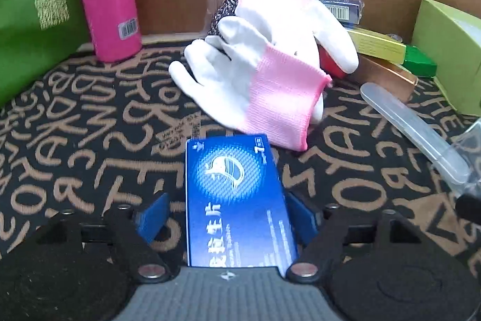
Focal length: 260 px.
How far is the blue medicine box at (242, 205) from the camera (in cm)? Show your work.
True span ≈ 5.3 cm
Edge pixels: (186, 208), (286, 204)
Apparent span = √((286 - 186)² + (208 - 204)²) = 100 px
Depth = focal length · true span / apparent span = 260 · 5.3 / 100 = 13.8 cm
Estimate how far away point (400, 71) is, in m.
0.216
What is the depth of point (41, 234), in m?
0.069
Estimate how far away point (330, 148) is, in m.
0.193
